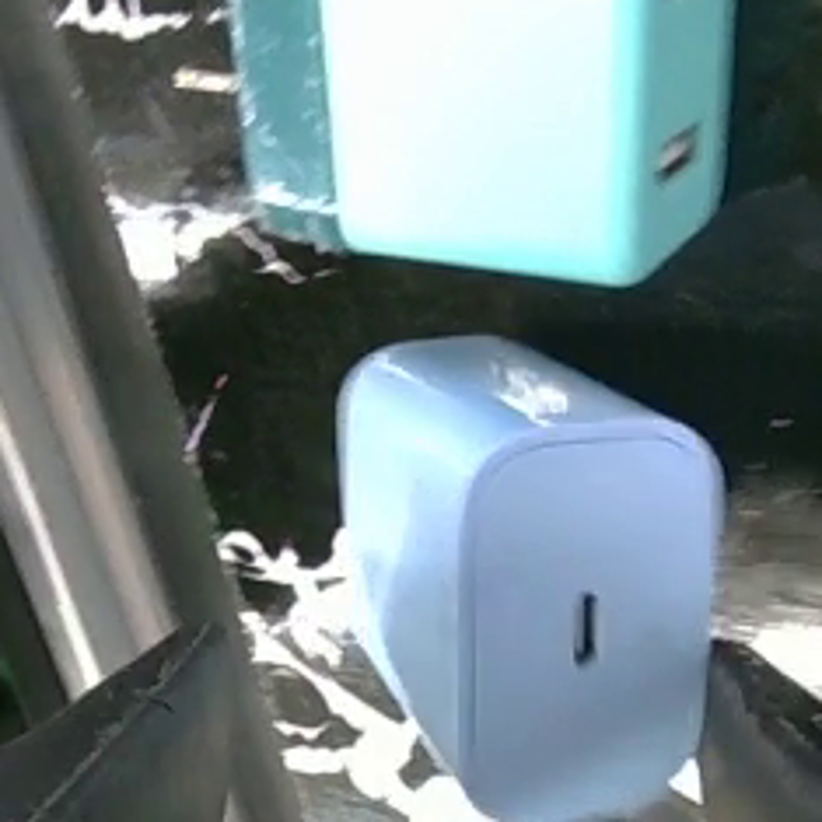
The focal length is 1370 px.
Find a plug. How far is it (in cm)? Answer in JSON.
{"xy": [484, 1], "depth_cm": 12.1}
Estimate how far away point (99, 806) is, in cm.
10.1
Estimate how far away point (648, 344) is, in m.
0.16
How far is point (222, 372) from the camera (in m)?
0.20
